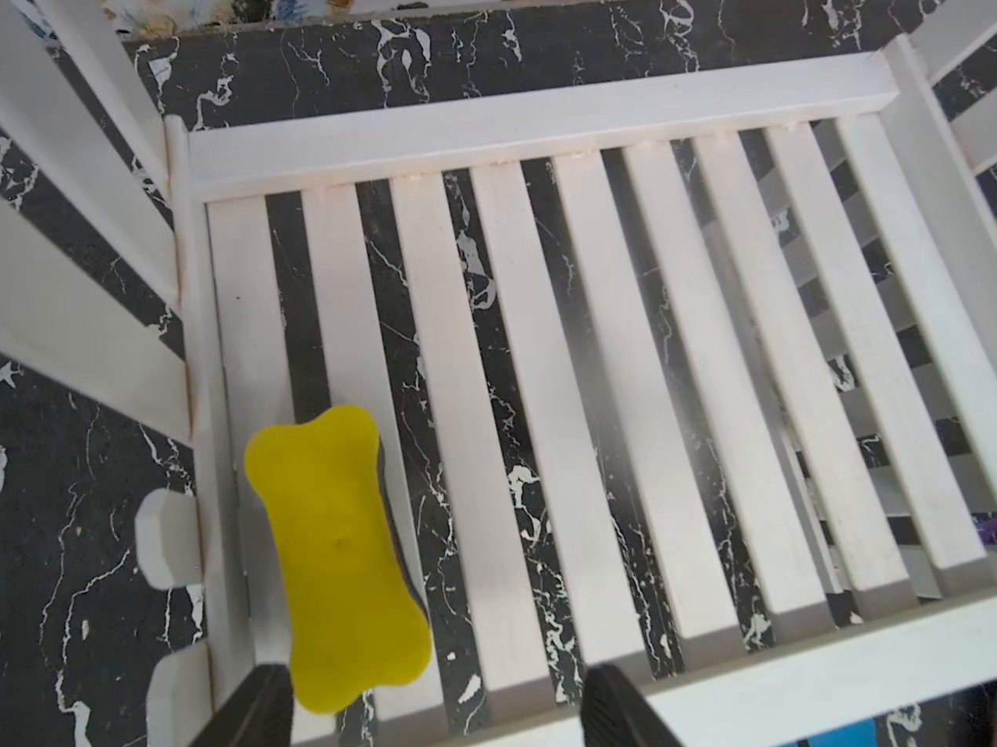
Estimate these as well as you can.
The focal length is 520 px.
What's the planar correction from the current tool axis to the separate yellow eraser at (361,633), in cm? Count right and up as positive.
-2.0, -2.2
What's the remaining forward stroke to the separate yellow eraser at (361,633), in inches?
1.2
